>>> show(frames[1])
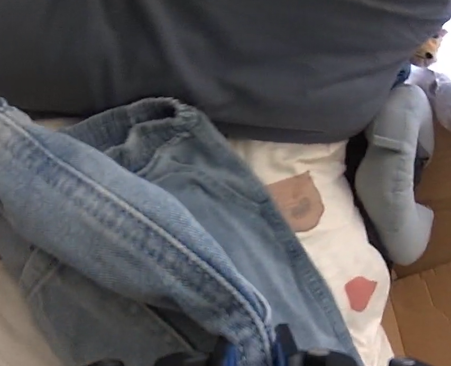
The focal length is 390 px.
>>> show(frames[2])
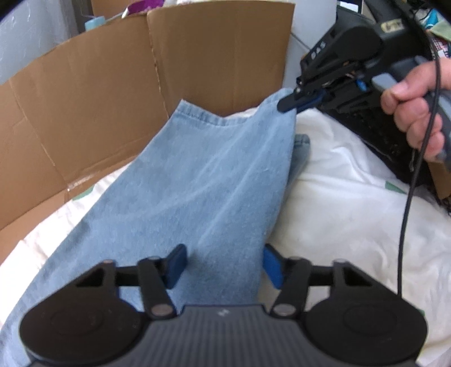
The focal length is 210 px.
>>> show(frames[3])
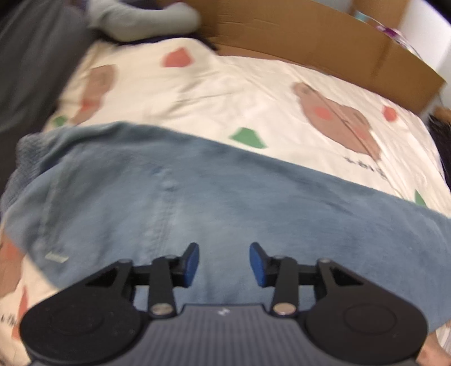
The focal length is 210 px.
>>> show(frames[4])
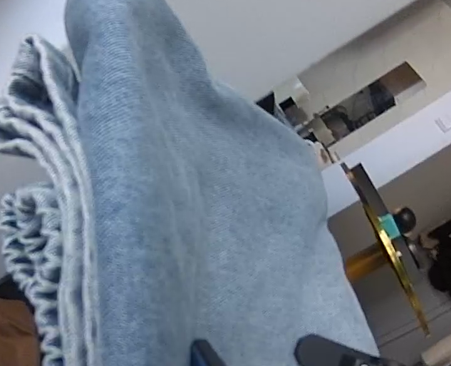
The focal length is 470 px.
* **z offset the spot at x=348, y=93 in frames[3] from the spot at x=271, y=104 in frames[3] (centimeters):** 7.2
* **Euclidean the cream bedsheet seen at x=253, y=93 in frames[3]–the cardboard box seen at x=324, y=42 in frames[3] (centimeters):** 30.4
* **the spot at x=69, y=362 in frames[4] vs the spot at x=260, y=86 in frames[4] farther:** spot at x=260, y=86 in frames[4]
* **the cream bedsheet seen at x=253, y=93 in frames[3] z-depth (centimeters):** 38.5
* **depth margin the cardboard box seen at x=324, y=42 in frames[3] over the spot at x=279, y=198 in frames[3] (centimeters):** 14.2
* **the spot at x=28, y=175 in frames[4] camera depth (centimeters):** 52.2
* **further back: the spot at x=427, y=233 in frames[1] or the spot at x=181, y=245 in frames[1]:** spot at x=427, y=233 in frames[1]
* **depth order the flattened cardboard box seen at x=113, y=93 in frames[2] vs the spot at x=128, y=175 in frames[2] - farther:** flattened cardboard box seen at x=113, y=93 in frames[2]
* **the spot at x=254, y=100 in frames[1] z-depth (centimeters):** 40.7
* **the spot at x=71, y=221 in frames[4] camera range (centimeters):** 12.1
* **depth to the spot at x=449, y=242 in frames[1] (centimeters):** 65.6
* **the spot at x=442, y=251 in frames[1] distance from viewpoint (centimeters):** 66.6
